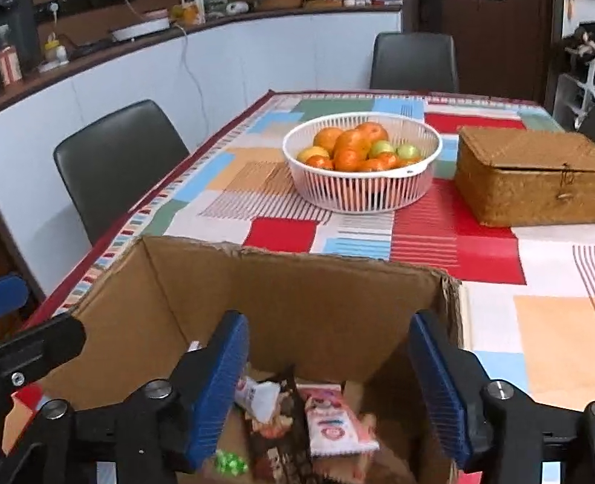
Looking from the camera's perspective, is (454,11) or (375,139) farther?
(454,11)

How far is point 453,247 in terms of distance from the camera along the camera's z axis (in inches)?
17.79

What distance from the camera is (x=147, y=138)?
0.915 meters

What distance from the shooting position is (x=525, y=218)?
0.457 metres

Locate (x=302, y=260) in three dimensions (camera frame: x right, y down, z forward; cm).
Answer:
(0.3, 1.2, 24.1)

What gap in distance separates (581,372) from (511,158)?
300 mm

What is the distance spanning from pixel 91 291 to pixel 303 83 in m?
1.919

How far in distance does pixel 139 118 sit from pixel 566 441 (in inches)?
41.04

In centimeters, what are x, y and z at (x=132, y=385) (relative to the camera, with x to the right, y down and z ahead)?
(-13.6, 11.9, 27.0)

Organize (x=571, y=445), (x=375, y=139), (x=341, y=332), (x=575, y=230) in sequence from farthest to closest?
1. (x=375, y=139)
2. (x=575, y=230)
3. (x=341, y=332)
4. (x=571, y=445)

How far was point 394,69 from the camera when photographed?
4.831 feet

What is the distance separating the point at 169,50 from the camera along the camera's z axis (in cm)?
133.3

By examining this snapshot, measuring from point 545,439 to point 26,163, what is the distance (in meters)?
1.140

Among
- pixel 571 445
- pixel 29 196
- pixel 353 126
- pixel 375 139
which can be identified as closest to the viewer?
pixel 571 445

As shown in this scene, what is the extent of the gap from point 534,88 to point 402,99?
1.645 metres

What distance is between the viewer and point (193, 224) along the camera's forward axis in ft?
1.832

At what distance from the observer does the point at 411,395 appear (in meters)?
0.286

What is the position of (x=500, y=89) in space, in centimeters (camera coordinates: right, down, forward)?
(130.8, -98.0, 201.0)

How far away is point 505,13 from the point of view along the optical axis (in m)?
1.700

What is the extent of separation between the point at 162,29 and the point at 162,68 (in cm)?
18.3

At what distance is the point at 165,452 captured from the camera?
0.218 ft

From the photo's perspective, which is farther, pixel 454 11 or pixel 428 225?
pixel 454 11

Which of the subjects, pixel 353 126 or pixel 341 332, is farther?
pixel 353 126
